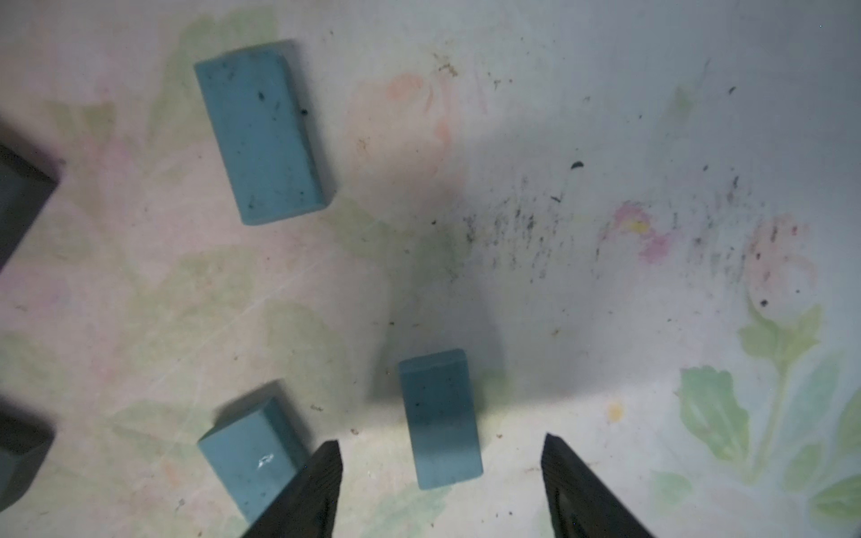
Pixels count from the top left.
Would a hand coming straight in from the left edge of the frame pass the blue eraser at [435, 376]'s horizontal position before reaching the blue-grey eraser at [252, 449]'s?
no

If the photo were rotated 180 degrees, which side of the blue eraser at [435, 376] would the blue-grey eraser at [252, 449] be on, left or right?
right

